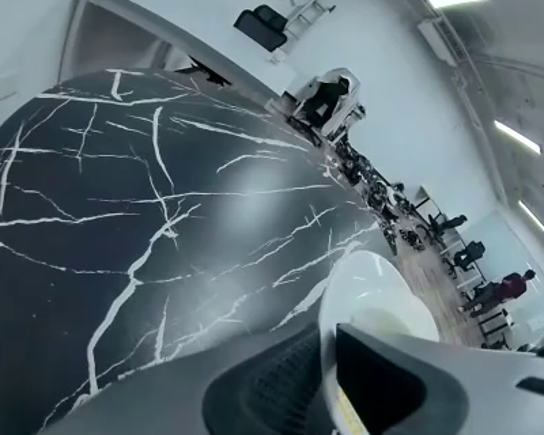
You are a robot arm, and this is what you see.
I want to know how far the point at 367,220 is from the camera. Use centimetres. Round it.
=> about 54 centimetres
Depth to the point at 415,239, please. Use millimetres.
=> about 3054 millimetres
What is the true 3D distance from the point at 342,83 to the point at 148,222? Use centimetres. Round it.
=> about 253 centimetres
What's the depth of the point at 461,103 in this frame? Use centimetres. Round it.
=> about 293 centimetres
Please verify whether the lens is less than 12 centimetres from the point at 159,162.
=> no
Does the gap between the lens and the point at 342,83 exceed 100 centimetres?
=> yes
